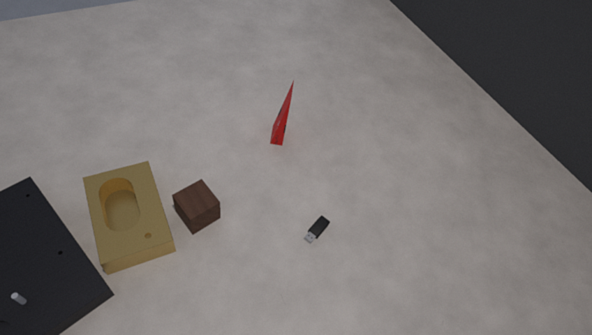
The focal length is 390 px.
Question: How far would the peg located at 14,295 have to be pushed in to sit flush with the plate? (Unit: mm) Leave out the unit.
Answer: 22

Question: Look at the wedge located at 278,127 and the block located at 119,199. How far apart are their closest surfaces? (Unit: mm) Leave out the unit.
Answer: 188

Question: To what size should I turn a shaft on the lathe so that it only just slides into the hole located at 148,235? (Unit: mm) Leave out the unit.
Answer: 8

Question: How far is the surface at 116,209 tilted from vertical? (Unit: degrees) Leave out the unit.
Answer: 90

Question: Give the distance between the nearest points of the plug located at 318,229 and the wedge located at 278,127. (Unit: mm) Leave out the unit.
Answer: 142

